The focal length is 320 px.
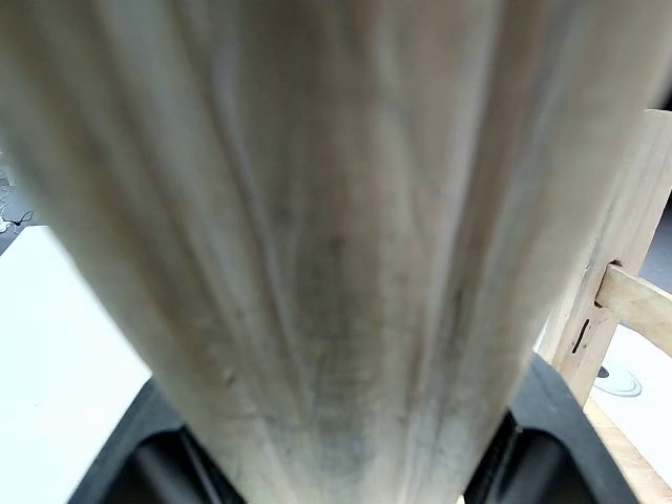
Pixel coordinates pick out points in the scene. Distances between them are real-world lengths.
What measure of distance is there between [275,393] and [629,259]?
0.25 m

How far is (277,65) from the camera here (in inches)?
1.50

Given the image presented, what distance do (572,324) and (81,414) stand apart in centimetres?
36.0

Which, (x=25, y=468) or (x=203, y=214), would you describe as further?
(x=25, y=468)

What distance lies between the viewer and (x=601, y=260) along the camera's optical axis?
0.20m

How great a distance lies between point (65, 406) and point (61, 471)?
6.3cm

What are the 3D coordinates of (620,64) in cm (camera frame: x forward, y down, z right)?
(3.9, -2.5, 3.4)

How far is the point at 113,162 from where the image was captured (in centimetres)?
4.2

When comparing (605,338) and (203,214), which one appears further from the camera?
(605,338)

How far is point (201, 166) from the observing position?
0.139ft

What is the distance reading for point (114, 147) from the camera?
0.04 meters

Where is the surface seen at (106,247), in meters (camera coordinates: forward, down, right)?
(0.046, -0.003, -0.034)

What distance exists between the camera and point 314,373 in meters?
0.05

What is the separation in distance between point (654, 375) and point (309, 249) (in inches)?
15.76

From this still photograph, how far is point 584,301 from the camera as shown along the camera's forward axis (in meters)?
0.21

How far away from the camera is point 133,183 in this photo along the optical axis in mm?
43

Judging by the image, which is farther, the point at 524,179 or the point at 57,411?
the point at 57,411

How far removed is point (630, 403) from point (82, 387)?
457mm

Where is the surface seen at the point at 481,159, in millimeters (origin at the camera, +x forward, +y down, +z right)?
(43, -15, 18)

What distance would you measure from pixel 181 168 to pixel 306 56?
0.070 ft

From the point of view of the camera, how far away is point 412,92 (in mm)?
40
